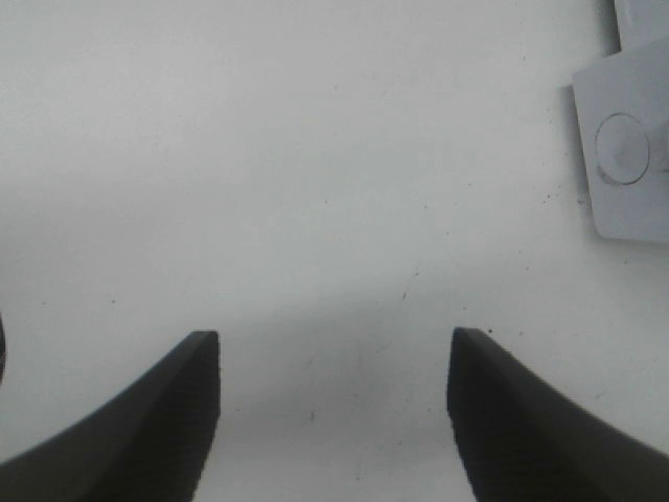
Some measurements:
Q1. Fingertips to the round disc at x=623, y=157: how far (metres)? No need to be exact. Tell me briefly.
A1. Straight-line range from the fingertips to the round disc at x=623, y=157: 0.21 m.

